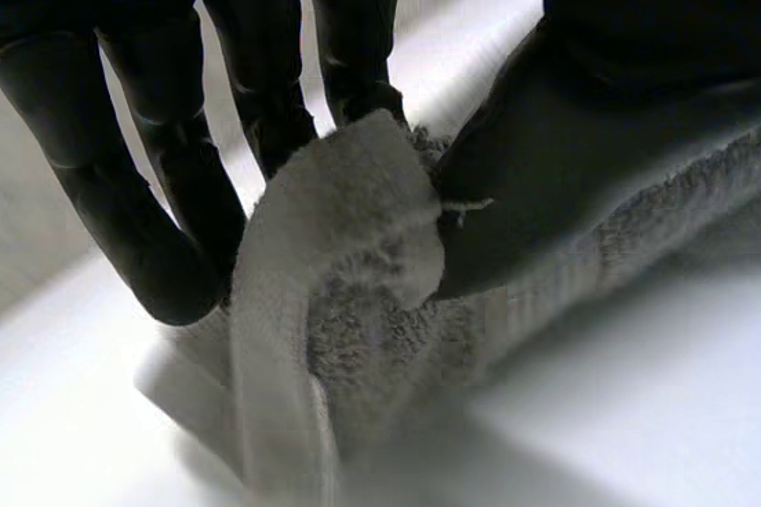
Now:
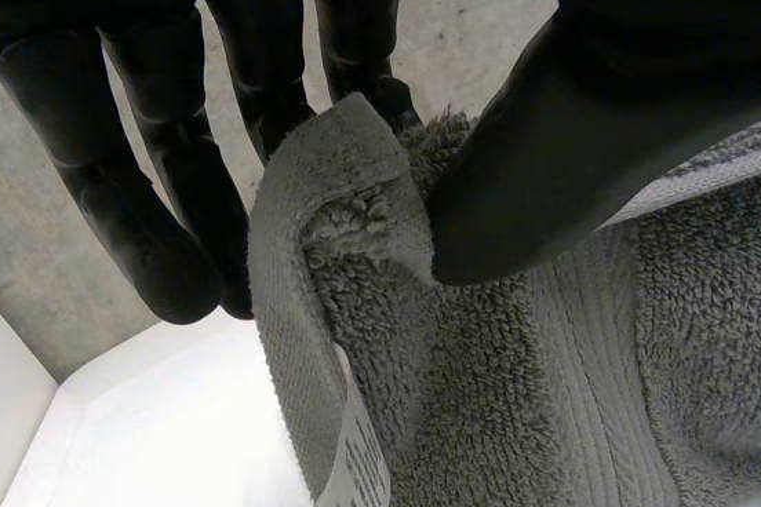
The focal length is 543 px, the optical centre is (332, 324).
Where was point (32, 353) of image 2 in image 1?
out of view
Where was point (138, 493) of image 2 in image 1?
out of view
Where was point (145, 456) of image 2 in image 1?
out of view
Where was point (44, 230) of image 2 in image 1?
out of view
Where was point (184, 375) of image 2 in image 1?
out of view
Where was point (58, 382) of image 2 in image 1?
out of view
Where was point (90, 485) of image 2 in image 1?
out of view
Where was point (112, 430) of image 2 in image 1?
out of view
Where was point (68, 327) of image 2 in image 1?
out of view
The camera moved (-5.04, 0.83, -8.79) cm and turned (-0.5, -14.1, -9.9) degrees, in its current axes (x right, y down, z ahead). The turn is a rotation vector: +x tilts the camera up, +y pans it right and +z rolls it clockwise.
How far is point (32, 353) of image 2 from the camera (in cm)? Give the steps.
Match in image 1: out of view, so can't triangulate
Depth by eye ~ 70.7 cm
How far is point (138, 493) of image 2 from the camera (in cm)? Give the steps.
Match in image 1: out of view, so can't triangulate
Depth by eye ~ 38.5 cm
